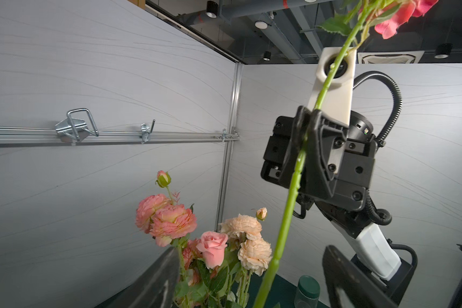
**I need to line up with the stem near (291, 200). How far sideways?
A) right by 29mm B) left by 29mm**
A) right by 29mm

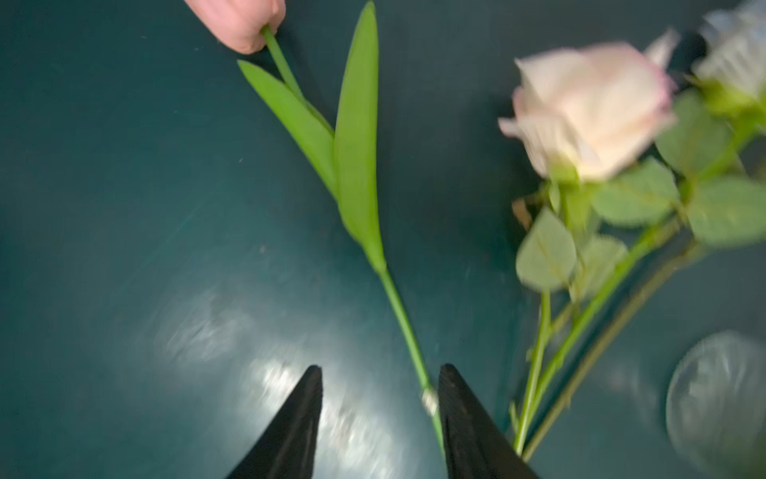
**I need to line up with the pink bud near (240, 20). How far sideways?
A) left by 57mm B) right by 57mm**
A) left by 57mm

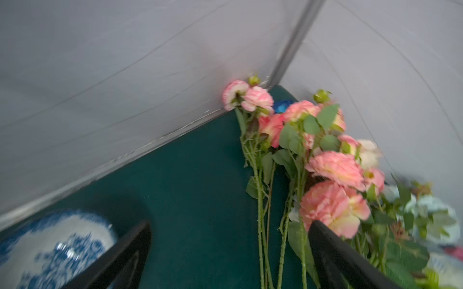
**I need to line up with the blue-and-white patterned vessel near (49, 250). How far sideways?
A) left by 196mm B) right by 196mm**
A) left by 196mm

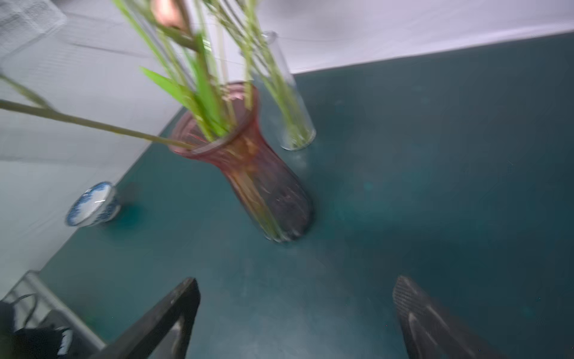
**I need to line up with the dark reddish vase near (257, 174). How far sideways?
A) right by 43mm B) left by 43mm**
B) left by 43mm

